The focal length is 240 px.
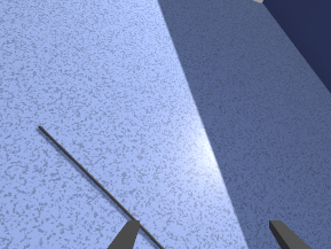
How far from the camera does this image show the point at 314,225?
0.37 meters

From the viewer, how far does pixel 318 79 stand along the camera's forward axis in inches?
29.59

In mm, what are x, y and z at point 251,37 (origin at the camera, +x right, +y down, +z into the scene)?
(269, -266, 765)

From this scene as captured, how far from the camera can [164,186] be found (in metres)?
0.33

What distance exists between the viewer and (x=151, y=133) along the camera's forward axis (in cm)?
38.8

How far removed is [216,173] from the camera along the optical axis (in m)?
0.38

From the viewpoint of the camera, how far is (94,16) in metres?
0.54

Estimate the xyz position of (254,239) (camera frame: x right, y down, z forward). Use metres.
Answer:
(0.129, 0.167, 0.323)

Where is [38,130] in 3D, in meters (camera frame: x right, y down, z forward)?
(-0.166, 0.010, 0.329)

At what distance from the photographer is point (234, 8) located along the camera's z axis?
0.86 meters

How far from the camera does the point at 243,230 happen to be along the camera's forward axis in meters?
0.33

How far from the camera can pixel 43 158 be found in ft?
1.00
